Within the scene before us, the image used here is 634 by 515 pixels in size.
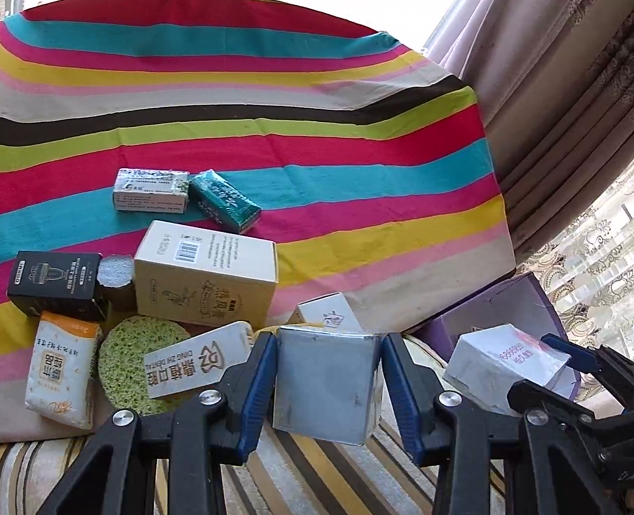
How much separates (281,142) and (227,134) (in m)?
0.07

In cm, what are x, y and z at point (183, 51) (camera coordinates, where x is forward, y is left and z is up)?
(41.9, 24.4, 37.0)

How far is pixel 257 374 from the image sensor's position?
0.288 ft

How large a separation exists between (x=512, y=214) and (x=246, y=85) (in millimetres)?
985

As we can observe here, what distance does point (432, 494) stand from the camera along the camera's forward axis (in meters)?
0.12

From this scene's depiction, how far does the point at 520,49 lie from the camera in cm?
36.7

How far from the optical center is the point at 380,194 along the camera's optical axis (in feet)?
1.31

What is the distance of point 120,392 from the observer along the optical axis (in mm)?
157

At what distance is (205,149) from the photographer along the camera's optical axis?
330mm

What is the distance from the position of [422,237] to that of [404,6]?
63.9cm

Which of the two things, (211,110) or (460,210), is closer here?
(211,110)

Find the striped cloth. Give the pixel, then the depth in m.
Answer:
[245, 81], 0.459 m

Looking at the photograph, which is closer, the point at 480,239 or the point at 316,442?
the point at 316,442

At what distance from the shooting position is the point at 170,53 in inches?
16.10

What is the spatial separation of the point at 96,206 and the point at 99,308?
0.400 ft

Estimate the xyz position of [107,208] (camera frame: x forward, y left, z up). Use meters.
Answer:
(0.240, 0.202, 0.047)

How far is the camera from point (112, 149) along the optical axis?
0.916 ft

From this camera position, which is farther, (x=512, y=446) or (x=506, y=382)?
(x=506, y=382)

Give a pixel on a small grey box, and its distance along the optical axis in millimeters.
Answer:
(324,383), 98 millimeters

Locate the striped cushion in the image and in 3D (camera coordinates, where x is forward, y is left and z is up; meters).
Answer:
(334, 487), at (0.124, -0.008, -0.118)
